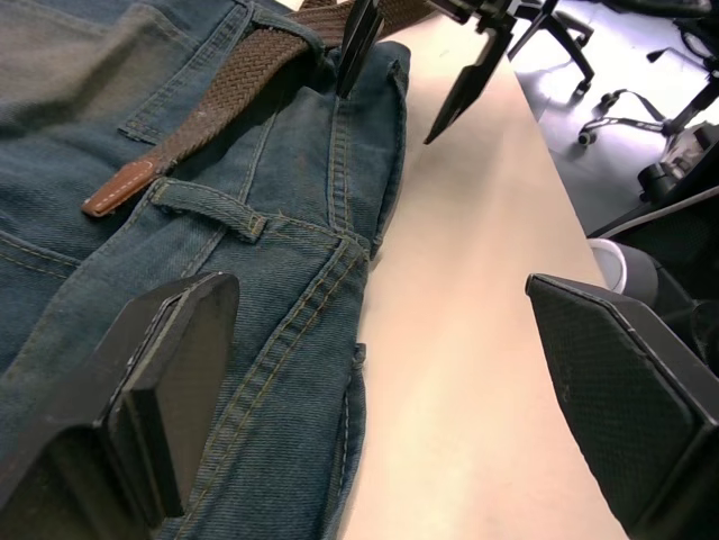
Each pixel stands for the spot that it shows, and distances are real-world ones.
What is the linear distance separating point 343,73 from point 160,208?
0.128 meters

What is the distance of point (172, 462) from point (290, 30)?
0.282 meters

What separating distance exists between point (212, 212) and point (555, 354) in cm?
15.9

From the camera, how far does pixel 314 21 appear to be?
11.76 inches

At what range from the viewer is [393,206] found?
0.932 ft

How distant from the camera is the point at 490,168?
0.326 meters

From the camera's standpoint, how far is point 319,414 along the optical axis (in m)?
0.177

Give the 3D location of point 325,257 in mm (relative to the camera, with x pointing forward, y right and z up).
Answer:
(209, -16, 6)

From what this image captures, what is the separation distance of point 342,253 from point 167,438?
15.6 centimetres

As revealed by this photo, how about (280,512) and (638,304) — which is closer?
(638,304)

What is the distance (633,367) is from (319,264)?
0.501ft

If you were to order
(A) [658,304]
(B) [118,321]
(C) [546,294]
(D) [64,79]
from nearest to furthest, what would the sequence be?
1. (B) [118,321]
2. (C) [546,294]
3. (D) [64,79]
4. (A) [658,304]

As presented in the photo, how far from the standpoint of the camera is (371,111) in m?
0.291

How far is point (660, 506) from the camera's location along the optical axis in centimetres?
6.2

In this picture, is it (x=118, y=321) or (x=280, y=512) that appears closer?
(x=118, y=321)

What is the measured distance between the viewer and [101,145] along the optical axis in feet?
0.726

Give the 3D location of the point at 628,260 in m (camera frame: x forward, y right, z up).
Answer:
(0.340, 0.210, 0.007)

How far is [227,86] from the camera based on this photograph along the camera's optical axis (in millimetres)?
257

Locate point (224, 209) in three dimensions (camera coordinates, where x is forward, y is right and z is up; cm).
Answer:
(20.4, -6.2, 2.7)

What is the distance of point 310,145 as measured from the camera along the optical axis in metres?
0.257

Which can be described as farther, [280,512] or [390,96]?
[390,96]

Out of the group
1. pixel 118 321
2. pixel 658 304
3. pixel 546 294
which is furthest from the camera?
pixel 658 304

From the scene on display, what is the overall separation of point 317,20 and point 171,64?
3.99 inches
